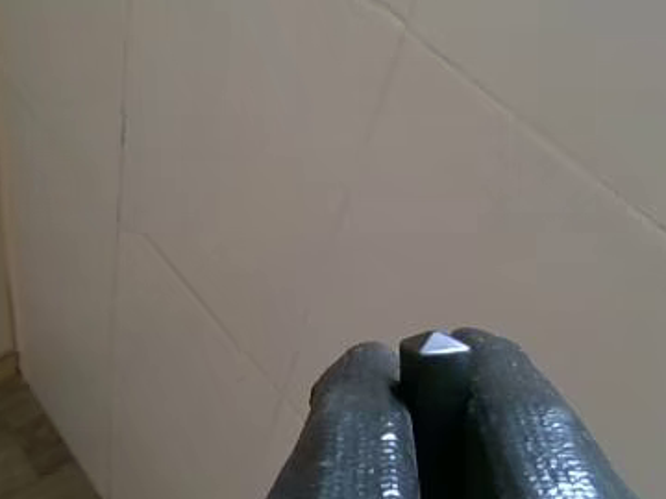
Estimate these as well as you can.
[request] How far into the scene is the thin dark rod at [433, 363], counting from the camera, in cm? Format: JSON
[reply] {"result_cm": 8}
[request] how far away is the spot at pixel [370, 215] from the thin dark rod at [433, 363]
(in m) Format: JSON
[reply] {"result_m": 0.26}
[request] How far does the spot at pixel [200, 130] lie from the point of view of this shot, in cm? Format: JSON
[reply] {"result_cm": 43}
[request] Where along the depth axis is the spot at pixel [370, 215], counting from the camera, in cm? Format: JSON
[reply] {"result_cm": 34}
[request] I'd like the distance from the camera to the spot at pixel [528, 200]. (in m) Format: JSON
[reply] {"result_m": 0.27}
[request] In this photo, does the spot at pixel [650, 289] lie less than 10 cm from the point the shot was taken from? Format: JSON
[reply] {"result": false}
